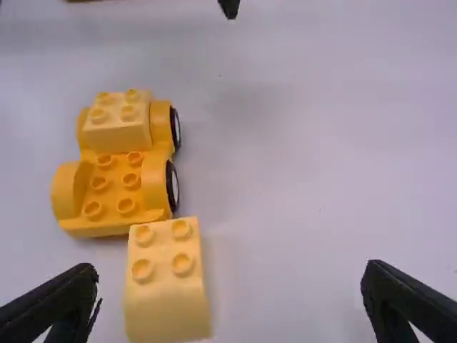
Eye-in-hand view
Range to the loose block @ column 168, row 293? Give it in inches. Roughly is fine.
Answer:
4
camera to the mounted block @ column 118, row 130 distance pls
Give it in inches. Roughly is fine.
Answer:
6
In this image, is the mounted block @ column 118, row 130 narrower than 0.66 inches? True or false?
Answer:
False.
